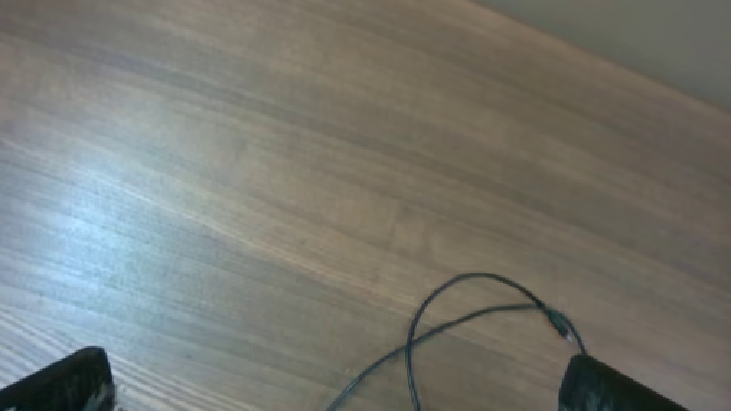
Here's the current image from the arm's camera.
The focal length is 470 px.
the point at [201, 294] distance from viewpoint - 399mm.
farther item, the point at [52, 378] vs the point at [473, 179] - The point at [473, 179].
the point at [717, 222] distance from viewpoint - 545mm.
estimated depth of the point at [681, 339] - 485mm.
